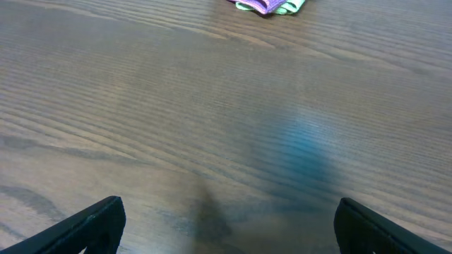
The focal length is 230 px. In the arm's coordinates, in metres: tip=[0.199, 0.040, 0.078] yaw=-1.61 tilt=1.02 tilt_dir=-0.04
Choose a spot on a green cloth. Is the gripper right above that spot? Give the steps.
Green cloth: at (284, 10)
Spot straight below the gripper: (224, 236)
Offset right in the image ~ 0.076 m
Offset up in the image ~ 0.274 m
Image right, in the arm's axes = (cos(yaw), sin(yaw)) = (cos(-1.61), sin(-1.61)) = (-0.039, -0.999)
Image up, in the arm's axes = (-sin(yaw), cos(yaw)) = (0.999, -0.039)
Move = offset right * image right + offset up * image up = 0.076 * (-0.039, -0.999) + 0.274 * (0.999, -0.039) = (0.271, -0.087) m
Goal = tip + move = (0.199, 0.040) + (0.271, -0.087) = (0.470, -0.047) m
Distance to move = sqrt(0.271**2 + (-0.087)**2) = 0.285 m
Lined up (within 0.02 m)? 0.285 >= 0.02, so no
